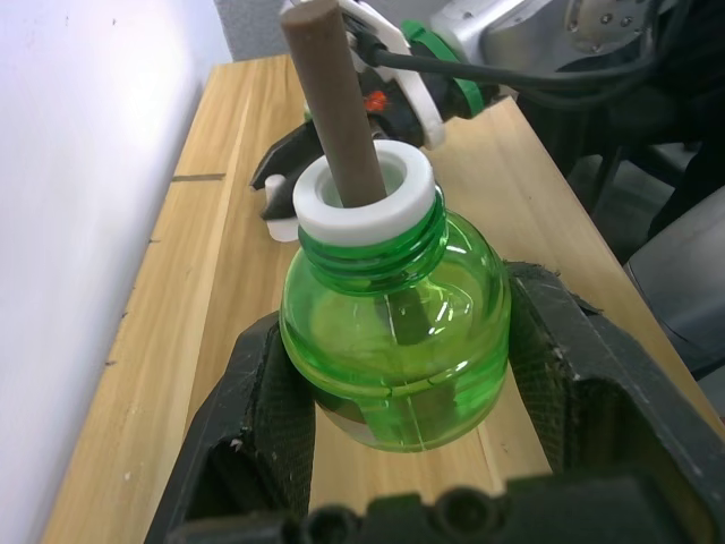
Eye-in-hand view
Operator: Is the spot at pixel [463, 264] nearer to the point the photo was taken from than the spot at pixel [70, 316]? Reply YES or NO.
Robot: YES
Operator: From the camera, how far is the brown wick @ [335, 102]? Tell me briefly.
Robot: Maybe 6.3 cm.
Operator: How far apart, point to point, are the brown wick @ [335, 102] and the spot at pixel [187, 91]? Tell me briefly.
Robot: About 50.4 cm.
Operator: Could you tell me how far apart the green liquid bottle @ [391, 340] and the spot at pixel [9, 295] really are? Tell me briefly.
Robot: 23.7 cm
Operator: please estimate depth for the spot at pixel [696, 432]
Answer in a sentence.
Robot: It's roughly 5.8 cm from the lens.
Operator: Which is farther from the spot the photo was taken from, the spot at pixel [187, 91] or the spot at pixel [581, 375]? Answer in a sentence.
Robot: It would be the spot at pixel [187, 91].
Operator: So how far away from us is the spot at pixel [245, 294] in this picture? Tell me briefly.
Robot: Estimated at 25.7 cm.
